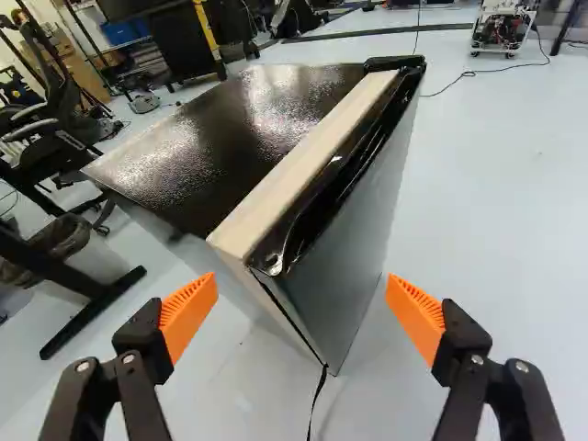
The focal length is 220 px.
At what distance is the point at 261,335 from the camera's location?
2.930ft

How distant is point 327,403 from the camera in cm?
72.5

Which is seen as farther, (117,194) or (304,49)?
(304,49)

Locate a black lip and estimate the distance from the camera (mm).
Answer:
(322, 197), 227 mm

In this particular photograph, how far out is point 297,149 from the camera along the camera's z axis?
277 mm

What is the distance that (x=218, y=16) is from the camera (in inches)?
130.54

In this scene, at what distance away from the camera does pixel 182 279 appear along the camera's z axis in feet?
3.706

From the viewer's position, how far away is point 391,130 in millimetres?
311

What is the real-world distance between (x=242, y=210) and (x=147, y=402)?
6.54 inches

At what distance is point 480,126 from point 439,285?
4.480ft

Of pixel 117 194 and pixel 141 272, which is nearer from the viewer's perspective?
pixel 117 194

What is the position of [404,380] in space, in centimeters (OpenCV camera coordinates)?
(34.1, 50.6, 72.8)

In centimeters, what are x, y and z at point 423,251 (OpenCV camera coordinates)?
(55.6, 9.8, 101.2)

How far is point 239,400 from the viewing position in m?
0.769

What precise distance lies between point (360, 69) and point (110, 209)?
1.864 meters

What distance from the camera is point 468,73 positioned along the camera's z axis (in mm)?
2103

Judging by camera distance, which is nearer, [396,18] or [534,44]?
[534,44]

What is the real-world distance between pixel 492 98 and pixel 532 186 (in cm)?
109.5

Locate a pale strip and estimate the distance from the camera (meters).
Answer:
[298,175], 0.243 meters

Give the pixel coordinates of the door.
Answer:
(350,247)
